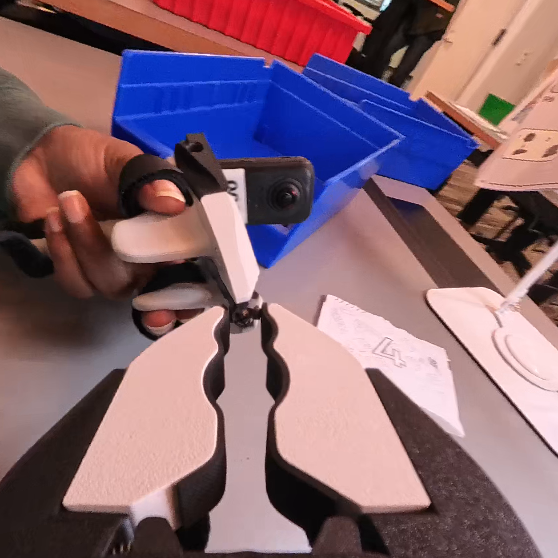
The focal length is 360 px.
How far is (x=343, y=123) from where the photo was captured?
544mm

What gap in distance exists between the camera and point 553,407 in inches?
14.88

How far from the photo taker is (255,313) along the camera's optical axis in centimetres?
14.1

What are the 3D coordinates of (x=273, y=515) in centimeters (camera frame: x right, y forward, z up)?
(-0.4, 18.4, -13.4)

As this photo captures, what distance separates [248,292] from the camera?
136 millimetres

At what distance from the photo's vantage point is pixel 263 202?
0.269 metres

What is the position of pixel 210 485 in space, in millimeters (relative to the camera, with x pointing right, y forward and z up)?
(-14, 64, -41)

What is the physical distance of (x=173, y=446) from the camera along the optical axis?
0.068 metres

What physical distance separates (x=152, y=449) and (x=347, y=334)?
274 mm

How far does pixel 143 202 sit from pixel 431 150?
0.656 meters

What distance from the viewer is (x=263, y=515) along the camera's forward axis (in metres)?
0.182

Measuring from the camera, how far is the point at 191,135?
19.3 centimetres

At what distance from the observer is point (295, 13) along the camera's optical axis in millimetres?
755

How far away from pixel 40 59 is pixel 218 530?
60.7 cm

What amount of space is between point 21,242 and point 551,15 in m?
5.999

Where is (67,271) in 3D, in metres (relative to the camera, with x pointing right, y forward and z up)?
(-0.114, 0.184, 0.003)
